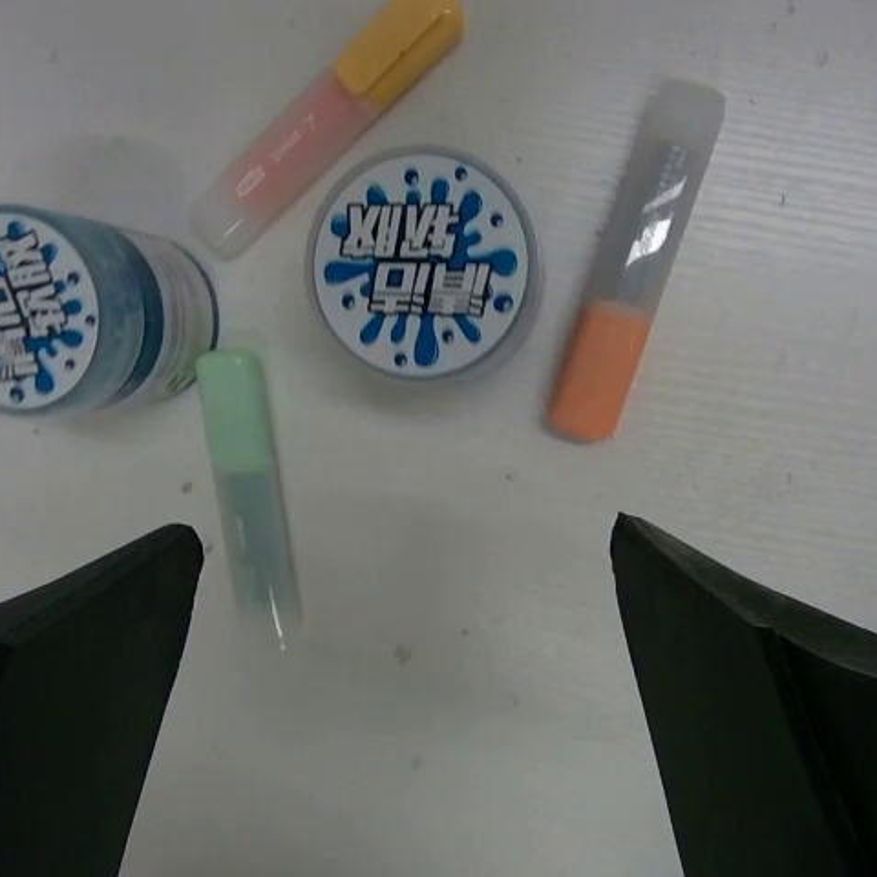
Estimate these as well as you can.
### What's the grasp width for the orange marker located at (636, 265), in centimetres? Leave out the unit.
2.5

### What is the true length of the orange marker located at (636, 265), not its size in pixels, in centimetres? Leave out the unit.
12.4

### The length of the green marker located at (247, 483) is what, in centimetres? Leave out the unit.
10.3

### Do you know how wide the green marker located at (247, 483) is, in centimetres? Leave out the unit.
2.5

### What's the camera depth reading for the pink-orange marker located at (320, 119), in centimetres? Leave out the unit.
24.7

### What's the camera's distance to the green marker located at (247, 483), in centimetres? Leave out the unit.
27.5

